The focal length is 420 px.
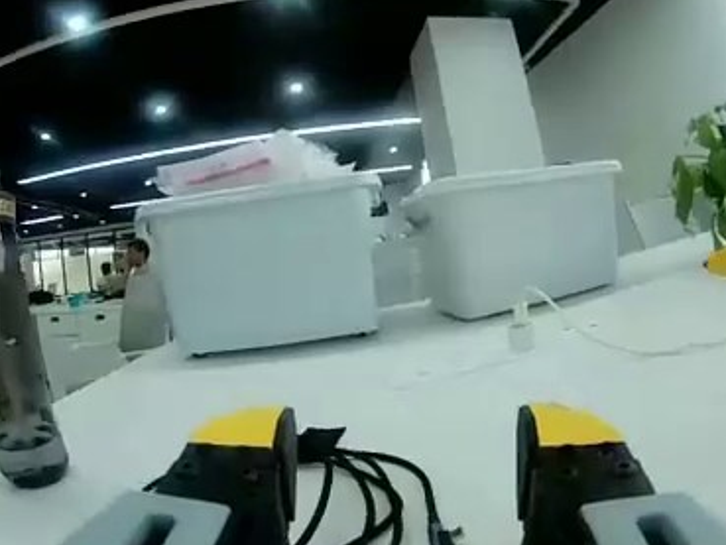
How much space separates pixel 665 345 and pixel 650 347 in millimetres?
18

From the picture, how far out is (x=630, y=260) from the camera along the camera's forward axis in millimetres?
966

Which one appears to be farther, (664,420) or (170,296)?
(170,296)

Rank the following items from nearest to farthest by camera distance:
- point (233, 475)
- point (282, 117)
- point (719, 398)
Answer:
point (233, 475)
point (719, 398)
point (282, 117)

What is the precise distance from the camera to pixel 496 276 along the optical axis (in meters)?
0.686

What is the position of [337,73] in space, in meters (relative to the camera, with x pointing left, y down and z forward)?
(0.302, -2.049, 3.979)

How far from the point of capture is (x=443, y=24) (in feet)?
9.194

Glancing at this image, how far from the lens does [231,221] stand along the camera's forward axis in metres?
0.659

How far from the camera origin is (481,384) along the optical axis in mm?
392

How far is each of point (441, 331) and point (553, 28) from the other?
3.844 metres

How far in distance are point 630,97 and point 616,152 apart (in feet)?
1.676

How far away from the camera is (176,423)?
1.264 feet

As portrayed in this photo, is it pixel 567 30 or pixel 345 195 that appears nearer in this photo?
pixel 345 195

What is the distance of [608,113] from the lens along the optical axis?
9.572 feet

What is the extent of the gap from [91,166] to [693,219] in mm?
5843

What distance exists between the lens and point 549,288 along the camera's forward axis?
2.302 feet

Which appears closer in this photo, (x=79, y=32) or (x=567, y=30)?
(x=79, y=32)

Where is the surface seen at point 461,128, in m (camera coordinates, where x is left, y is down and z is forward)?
(-0.703, -1.026, 2.803)

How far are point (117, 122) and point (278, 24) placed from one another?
2.490 m

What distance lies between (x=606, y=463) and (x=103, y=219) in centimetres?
660.6

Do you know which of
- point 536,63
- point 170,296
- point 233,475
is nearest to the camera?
point 233,475

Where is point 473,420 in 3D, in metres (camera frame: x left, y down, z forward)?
(-0.086, 0.122, 0.316)

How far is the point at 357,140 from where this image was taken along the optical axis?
5329 millimetres
